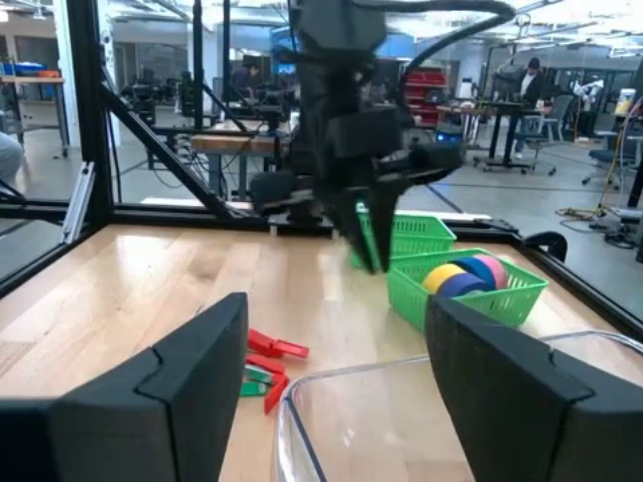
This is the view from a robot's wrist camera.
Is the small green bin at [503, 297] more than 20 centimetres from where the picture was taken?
Yes.
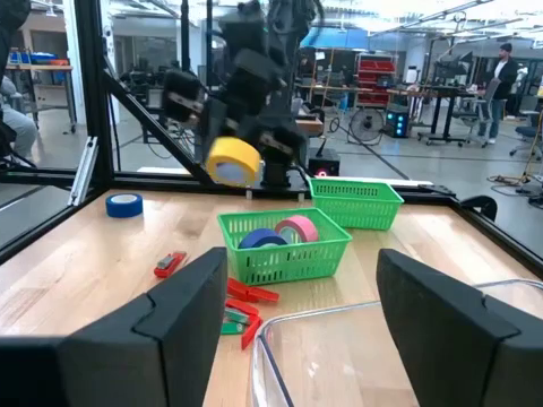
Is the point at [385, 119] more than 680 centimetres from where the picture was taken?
No.
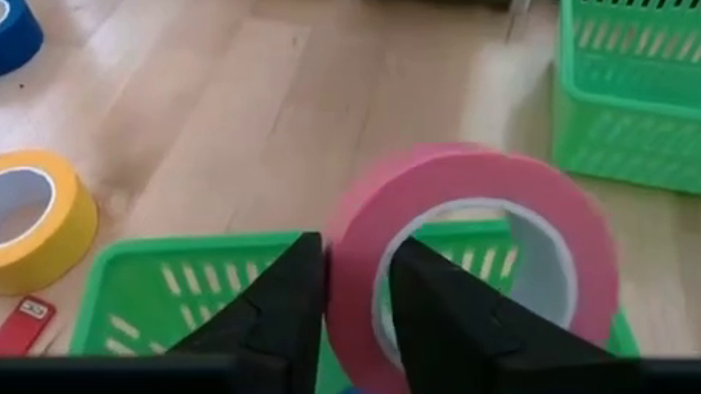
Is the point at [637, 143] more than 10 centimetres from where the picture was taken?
Yes.
